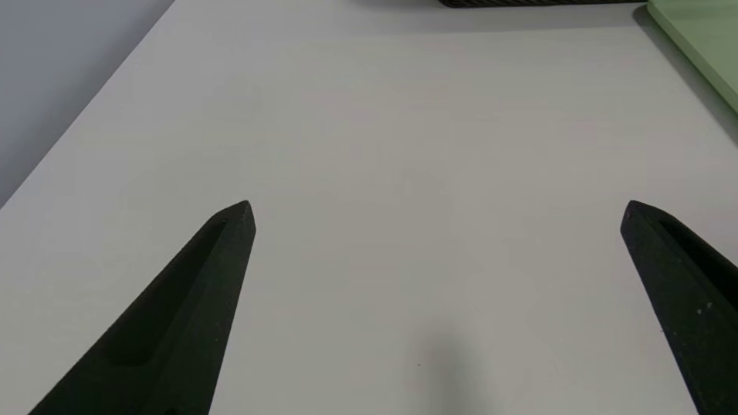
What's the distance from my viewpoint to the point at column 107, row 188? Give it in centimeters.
~29.4 cm
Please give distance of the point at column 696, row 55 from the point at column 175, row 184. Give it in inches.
~13.8 in
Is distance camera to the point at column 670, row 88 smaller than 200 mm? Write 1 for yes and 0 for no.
0
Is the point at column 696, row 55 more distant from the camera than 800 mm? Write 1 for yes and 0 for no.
0
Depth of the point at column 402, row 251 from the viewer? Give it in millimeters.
~237 mm
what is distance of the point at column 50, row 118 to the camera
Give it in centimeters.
~36.3 cm
